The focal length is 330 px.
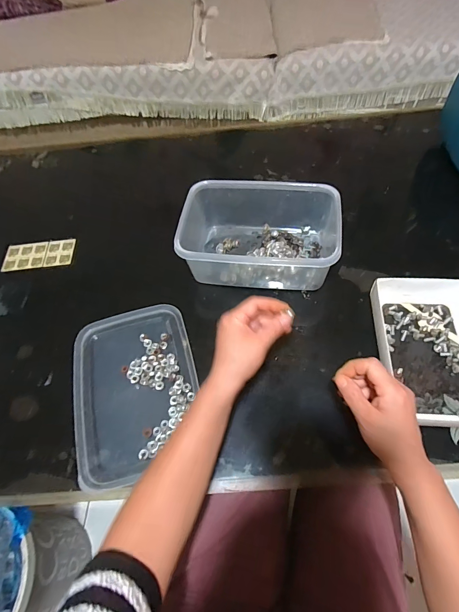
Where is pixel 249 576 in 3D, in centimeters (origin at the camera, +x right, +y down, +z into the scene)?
(2.5, 34.2, 40.6)

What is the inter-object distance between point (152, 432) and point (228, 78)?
108.8cm

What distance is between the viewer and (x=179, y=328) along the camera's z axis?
51.2cm

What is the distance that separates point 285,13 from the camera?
3.937 feet

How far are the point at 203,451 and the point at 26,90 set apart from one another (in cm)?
127.6

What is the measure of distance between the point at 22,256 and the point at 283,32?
1125 millimetres

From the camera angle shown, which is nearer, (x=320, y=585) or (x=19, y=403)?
(x=320, y=585)

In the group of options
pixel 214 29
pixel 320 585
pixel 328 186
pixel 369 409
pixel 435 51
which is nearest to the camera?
pixel 369 409

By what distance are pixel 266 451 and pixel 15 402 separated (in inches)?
13.94

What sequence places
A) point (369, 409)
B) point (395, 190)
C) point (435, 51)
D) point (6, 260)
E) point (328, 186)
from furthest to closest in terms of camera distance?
point (435, 51), point (395, 190), point (6, 260), point (328, 186), point (369, 409)

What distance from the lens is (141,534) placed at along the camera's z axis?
0.311m

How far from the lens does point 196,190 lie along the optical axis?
553 mm

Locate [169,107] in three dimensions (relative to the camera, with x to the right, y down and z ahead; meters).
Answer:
(-0.197, -0.659, 1.147)

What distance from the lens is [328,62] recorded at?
1.035 metres

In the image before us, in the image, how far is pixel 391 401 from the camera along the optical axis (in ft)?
1.043

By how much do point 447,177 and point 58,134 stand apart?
4.127 feet

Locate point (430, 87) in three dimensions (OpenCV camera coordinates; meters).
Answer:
(0.639, -0.689, 1.054)

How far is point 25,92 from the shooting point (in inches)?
43.68

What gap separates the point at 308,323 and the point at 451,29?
1.131 m

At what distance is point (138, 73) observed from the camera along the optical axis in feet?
3.559

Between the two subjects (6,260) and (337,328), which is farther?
(6,260)

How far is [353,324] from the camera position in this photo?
492 mm

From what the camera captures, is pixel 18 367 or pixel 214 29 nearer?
pixel 18 367
